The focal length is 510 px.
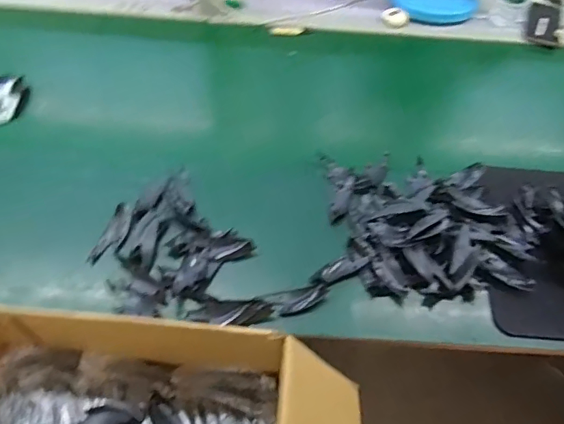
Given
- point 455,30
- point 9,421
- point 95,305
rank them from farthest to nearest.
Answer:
point 455,30
point 95,305
point 9,421

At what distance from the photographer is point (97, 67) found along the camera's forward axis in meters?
1.305

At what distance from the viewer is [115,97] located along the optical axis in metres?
1.346

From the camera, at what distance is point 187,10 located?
112.5 cm

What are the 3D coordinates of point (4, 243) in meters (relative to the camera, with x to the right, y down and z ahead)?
(-0.405, 0.047, 0.763)

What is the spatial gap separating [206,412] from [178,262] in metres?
0.220

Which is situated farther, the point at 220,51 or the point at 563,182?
the point at 220,51

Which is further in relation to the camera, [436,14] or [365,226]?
[436,14]

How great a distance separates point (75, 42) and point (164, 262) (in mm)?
814

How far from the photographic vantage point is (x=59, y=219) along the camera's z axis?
79.0 centimetres

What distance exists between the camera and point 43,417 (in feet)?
2.015

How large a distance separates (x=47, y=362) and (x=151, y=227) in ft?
0.750

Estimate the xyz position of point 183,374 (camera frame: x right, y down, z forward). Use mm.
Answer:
(-129, 214, 677)

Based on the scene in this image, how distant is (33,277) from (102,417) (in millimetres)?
247

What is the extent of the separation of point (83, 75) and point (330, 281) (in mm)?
965

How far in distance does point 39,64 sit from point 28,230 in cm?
77.5

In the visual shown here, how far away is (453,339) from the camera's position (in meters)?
0.699

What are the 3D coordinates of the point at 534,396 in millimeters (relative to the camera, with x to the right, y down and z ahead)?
(804, 588, 1595)

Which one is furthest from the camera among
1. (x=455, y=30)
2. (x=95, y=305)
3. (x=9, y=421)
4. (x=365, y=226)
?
(x=455, y=30)

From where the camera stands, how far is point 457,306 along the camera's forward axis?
2.380 ft

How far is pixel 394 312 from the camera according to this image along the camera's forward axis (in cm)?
71.9

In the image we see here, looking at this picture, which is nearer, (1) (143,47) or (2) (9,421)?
(2) (9,421)

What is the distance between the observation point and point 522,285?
0.716 m
